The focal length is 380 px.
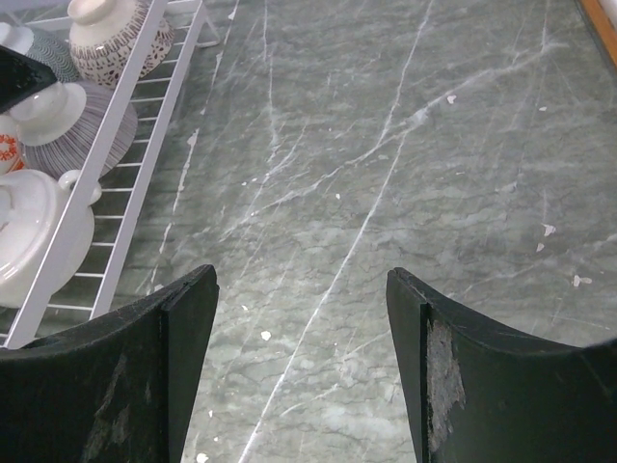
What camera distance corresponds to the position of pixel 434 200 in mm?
311

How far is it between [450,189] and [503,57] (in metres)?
0.153

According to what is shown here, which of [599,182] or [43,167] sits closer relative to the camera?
[599,182]

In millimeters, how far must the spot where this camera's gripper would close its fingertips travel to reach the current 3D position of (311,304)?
153

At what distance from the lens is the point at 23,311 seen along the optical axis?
8.72 inches

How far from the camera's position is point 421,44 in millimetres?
387

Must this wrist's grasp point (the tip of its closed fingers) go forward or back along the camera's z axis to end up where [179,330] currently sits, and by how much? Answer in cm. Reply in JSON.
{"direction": "back", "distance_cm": 4.2}

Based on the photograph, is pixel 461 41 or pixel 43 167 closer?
pixel 43 167

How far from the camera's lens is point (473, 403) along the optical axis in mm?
66

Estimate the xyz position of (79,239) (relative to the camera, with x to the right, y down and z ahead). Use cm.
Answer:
(-18.8, 0.9, 29.9)

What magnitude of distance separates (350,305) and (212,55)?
13.74 inches

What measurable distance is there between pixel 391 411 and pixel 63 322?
0.975 feet

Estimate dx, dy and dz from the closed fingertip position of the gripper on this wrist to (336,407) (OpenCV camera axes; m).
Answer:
(0.018, 0.107, 0.112)

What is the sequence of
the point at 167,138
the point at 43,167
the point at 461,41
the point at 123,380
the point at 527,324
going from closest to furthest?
1. the point at 123,380
2. the point at 527,324
3. the point at 43,167
4. the point at 461,41
5. the point at 167,138

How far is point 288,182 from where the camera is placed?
0.351m

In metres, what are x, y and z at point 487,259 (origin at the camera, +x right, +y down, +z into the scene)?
(0.128, 0.023, 0.281)

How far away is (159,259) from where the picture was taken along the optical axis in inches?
13.66

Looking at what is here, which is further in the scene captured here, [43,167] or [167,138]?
[167,138]

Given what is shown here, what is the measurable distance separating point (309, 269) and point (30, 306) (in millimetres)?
187

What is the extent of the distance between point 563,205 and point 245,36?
0.389 m

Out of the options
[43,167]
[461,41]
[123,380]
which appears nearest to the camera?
[123,380]

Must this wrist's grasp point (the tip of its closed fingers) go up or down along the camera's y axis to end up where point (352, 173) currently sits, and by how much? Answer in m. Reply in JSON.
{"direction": "up", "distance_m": 0.067}

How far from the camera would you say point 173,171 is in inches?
15.35

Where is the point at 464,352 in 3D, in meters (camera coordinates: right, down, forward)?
(0.028, 0.023, 0.071)

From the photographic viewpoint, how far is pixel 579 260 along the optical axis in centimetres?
26.6

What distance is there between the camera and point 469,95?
347 mm

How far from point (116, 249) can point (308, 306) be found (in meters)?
0.156
